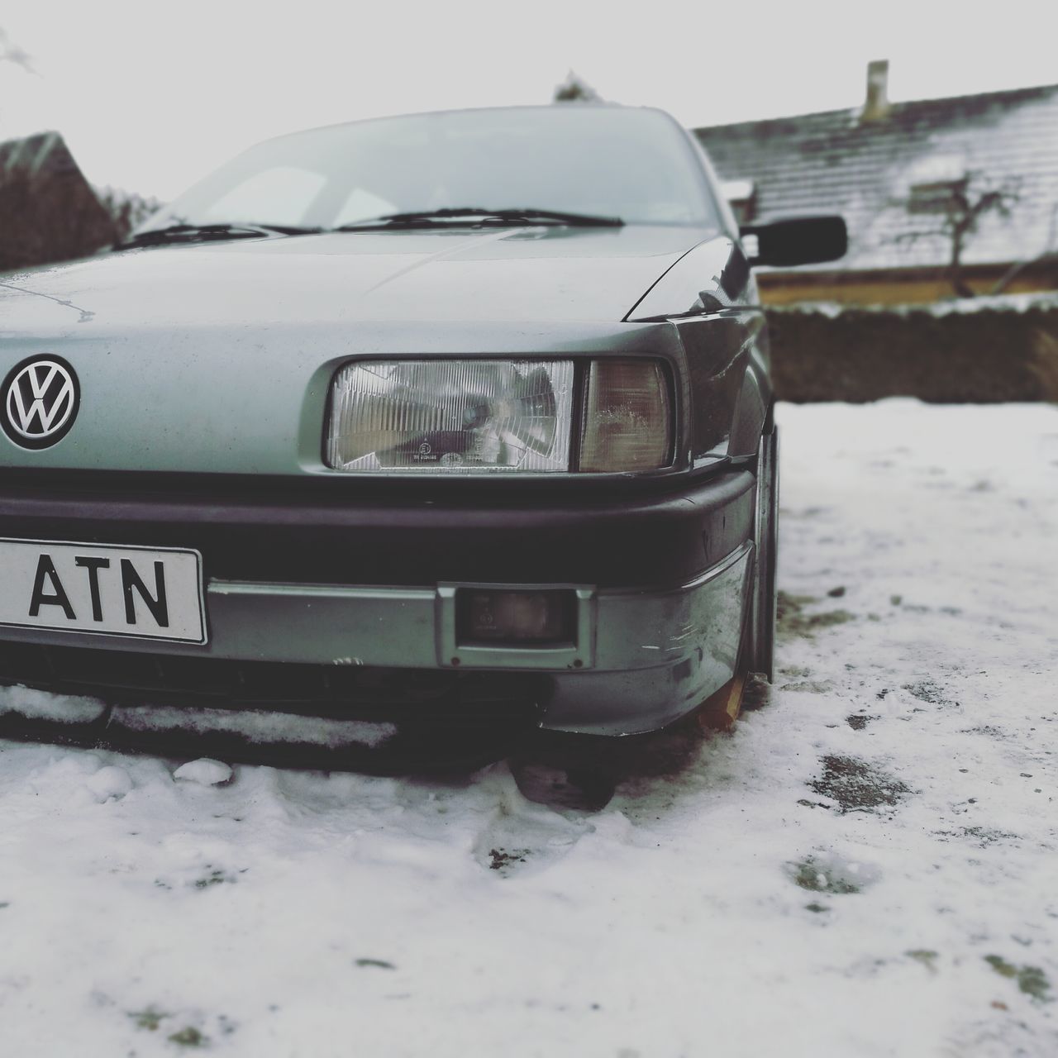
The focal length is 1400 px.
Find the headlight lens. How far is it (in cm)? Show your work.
Location: (498, 416)
Opposite edges: (332, 416), (669, 416)
Size in the image = 669 - 332 = 337 px
Real size ≈ 46.3 cm
Distance from the camera = focal length * real size / size in the image = 1400 * 46.3 / 337 = 192.3 cm
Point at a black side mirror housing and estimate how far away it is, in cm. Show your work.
Location: (797, 240)
Opposite edges: (746, 246), (847, 237)
Size in the image = sqrt((847 - 746)^2 + (246 - 237)^2) = 101 px
Real size ≈ 21.4 cm
Distance from the camera = focal length * real size / size in the image = 1400 * 21.4 / 101 = 296.6 cm
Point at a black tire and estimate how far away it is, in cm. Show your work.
Location: (765, 559)
Opposite edges: (760, 673), (774, 426)
Size in the image = sqrt((774 - 760)^2 + (673 - 426)^2) = 247 px
Real size ≈ 43.6 cm
Distance from the camera = focal length * real size / size in the image = 1400 * 43.6 / 247 = 247.1 cm
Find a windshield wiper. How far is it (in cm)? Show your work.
Location: (483, 219)
Opposite edges: (335, 230), (618, 217)
Size in the image = sqrt((618 - 335)^2 + (230 - 217)^2) = 283 px
Real size ≈ 51.0 cm
Distance from the camera = focal length * real size / size in the image = 1400 * 51.0 / 283 = 252.3 cm
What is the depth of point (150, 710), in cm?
209.1
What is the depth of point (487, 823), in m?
2.041
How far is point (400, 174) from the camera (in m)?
2.865
